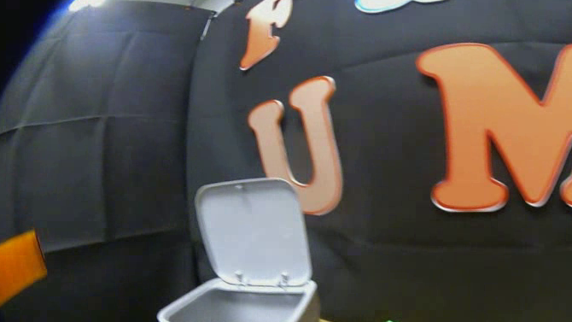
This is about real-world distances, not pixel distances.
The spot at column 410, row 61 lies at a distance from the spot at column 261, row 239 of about 0.423m.
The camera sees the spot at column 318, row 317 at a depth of 0.352m.
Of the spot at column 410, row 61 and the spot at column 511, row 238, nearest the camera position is the spot at column 511, row 238.
